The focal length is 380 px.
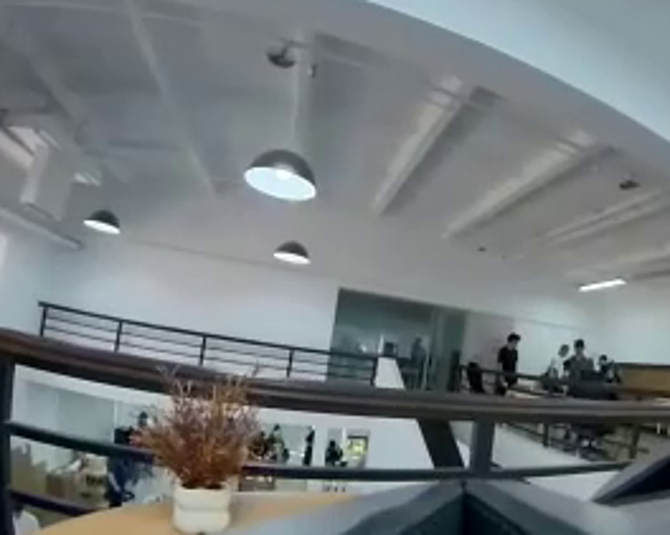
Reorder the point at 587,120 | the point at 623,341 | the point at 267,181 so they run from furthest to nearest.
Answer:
the point at 623,341
the point at 267,181
the point at 587,120

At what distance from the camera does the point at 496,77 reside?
997 millimetres

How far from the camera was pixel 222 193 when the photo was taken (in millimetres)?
5067

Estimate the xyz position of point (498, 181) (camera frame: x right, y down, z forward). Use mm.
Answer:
(1672, -946, 3740)

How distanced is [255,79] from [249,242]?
230.9 centimetres

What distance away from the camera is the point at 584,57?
976mm

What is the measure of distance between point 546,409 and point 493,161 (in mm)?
3085

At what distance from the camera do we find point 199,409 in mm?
575

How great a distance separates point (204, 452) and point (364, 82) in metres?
2.991

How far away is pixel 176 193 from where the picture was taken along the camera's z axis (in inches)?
196.66

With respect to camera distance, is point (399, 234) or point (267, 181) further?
point (399, 234)

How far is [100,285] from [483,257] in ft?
16.607

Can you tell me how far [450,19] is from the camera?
914mm

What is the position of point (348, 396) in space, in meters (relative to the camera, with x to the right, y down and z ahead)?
(0.022, 0.282, 0.823)

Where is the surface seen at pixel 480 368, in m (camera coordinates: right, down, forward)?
(1.900, 1.369, 4.733)

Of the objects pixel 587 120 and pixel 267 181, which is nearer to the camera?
pixel 587 120

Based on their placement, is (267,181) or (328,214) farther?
(328,214)

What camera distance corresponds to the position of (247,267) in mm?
5044

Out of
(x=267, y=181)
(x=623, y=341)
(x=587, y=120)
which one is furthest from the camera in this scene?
(x=623, y=341)

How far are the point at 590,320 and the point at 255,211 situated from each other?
5.057 meters

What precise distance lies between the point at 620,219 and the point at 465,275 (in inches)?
89.08

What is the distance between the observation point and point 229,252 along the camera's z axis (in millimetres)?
4978

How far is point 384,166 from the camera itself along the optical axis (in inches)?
159.71
